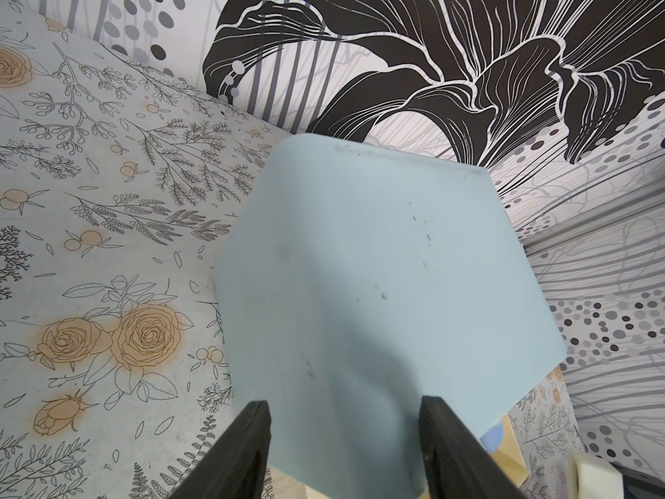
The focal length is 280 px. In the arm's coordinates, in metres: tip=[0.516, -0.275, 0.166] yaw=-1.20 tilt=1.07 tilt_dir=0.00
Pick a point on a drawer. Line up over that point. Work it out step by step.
Drawer: pixel (368, 280)
Spot straight below the gripper: (340, 409)
Error right in the image ≈ 0.004 m
Error up in the image ≈ 0.040 m
Image right, in the arm's axes = (cos(yaw), sin(yaw)) = (cos(-1.20), sin(-1.20)) = (0.362, -0.932)
Image up, in the arm's axes = (-sin(yaw), cos(yaw)) = (0.932, 0.362)
Move = error right × image right + error up × image up = 0.004 × (0.362, -0.932) + 0.040 × (0.932, 0.362) = (0.039, 0.011) m
Target = tip + move = (0.516, -0.275) + (0.039, 0.011) = (0.555, -0.264) m
Distance to move = √(0.039² + 0.011²) = 0.041 m
Lined up before the move (within 0.02 m)? 0.041 ≥ 0.02, so no
